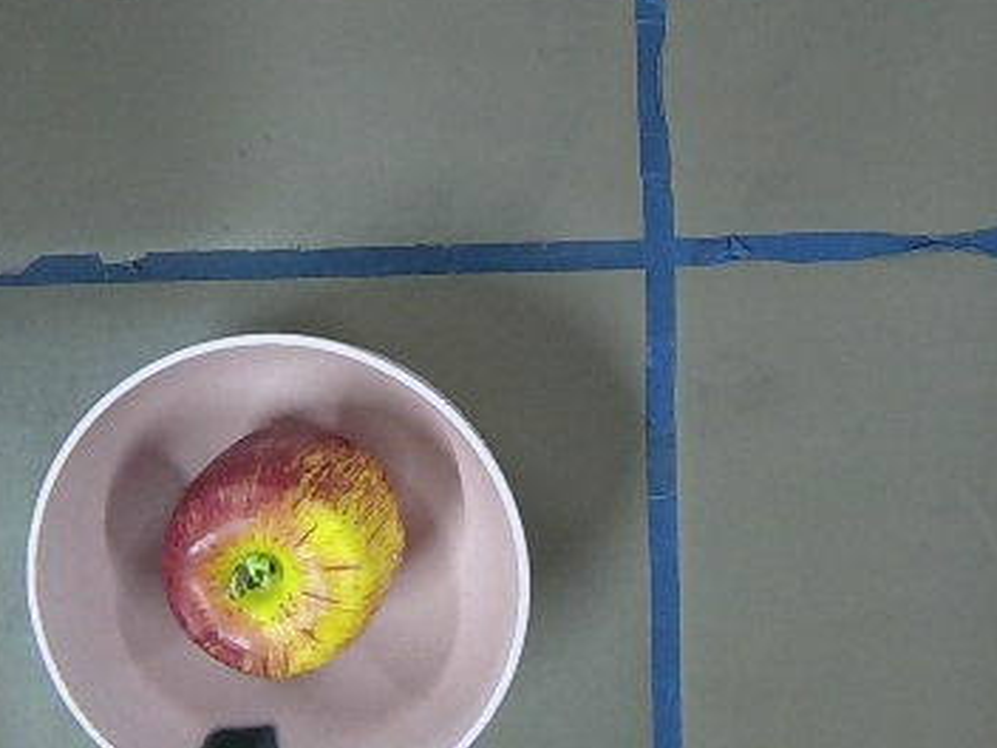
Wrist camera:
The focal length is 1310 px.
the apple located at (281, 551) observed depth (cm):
39.1
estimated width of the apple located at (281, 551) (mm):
76
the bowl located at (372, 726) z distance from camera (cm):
42.2
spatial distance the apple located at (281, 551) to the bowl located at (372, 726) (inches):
2.9
